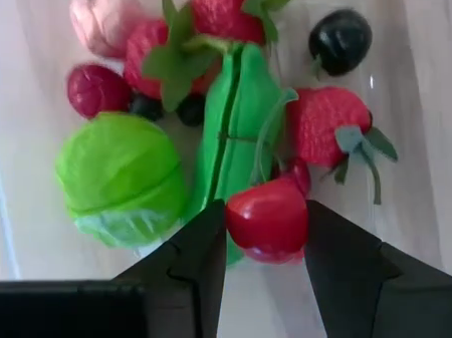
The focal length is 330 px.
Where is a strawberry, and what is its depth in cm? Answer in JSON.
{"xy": [334, 133], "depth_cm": 12.2}
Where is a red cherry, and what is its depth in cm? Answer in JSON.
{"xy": [98, 90], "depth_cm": 12.9}
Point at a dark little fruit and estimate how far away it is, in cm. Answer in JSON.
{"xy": [342, 33], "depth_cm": 12.3}
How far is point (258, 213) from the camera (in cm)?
9.0
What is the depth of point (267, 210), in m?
0.090
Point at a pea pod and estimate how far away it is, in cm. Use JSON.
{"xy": [243, 96], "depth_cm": 11.4}
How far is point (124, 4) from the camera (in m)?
0.125
